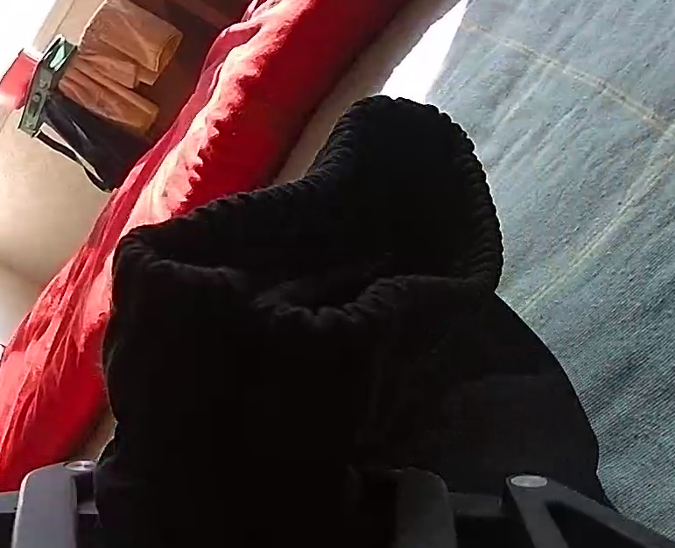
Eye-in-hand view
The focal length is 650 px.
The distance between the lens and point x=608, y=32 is 35 centimetres.
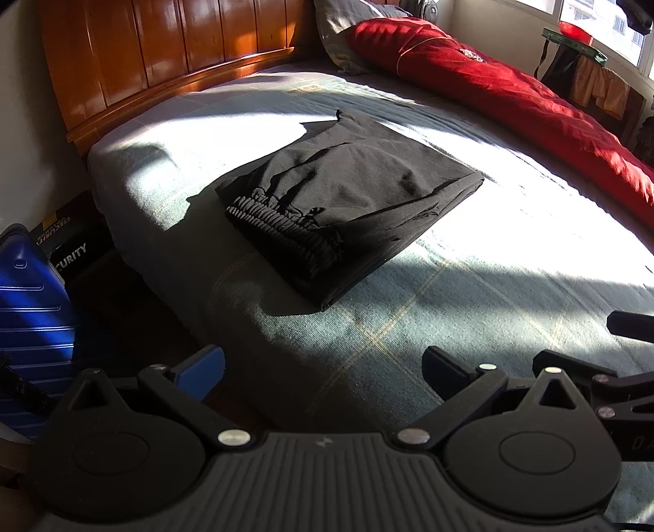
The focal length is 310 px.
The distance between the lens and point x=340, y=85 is 71 centimetres.
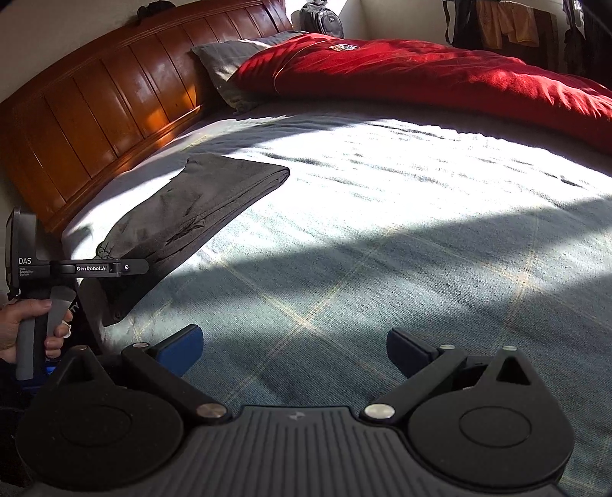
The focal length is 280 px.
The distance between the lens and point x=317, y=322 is 26 centimetres.
